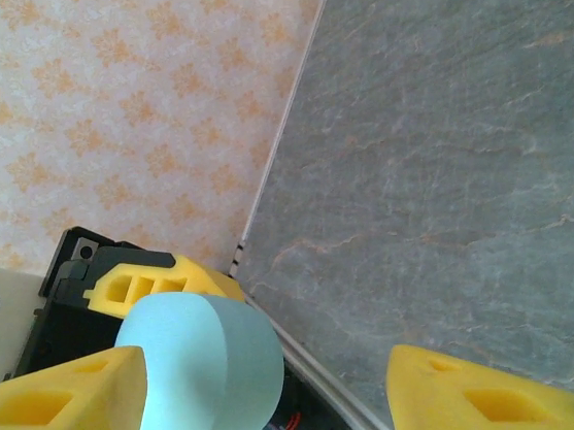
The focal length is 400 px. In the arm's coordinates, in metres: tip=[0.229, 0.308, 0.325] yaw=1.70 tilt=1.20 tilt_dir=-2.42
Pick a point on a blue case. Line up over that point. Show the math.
Blue case: pixel (199, 365)
Going straight down, the gripper lands: right of the picture
Error right in the picture ≈ -0.022 m
Error up in the picture ≈ 0.001 m
Picture right, in the arm's axes = (cos(yaw), sin(yaw)) = (cos(1.70), sin(1.70)) = (-0.129, 0.992)
Picture up, in the arm's axes = (-sin(yaw), cos(yaw)) = (-0.992, -0.129)
Move = error right × picture right + error up × picture up = -0.022 × (-0.129, 0.992) + 0.001 × (-0.992, -0.129) = (0.002, -0.022) m
Goal = tip + move = (0.229, 0.308) + (0.002, -0.022) = (0.231, 0.286) m
Distance to move = √(0.002² + (-0.022)²) = 0.022 m
Lined up before moving (within 0.02 m)? 0.022 ≥ 0.02, so no
